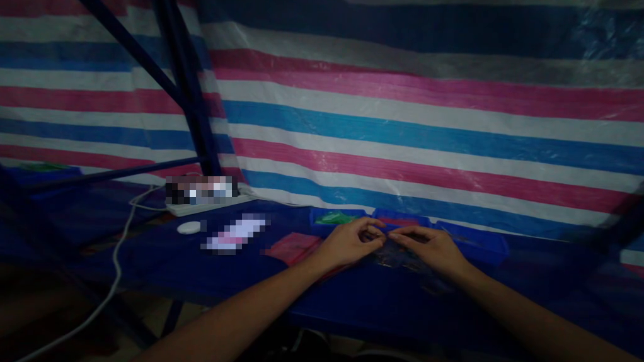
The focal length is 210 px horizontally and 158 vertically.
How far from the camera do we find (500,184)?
20.04 inches

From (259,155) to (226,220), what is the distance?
0.288 m

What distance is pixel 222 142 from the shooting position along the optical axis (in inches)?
26.19

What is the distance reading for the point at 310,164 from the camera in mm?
605

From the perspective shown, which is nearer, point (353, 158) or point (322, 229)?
point (322, 229)

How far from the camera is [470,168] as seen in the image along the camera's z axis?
52.6 centimetres

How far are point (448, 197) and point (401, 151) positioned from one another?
224 millimetres

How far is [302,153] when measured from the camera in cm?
59.6

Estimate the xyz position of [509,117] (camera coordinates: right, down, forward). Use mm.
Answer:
(450, -202, 477)

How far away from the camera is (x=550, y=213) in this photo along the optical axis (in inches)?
18.79

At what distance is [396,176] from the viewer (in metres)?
0.585

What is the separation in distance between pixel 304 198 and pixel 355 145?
11.03 inches

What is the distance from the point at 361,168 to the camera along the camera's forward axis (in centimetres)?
59.5

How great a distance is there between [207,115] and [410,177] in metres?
0.607

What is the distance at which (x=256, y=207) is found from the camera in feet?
2.438

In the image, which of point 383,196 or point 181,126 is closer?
point 383,196

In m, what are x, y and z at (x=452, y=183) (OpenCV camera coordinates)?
(0.371, 0.005, 0.551)

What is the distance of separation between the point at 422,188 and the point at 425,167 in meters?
0.082

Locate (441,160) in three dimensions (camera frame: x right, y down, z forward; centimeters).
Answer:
(32.7, -7.4, 54.3)

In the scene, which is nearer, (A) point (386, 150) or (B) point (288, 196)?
(A) point (386, 150)

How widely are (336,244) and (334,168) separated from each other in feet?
1.102
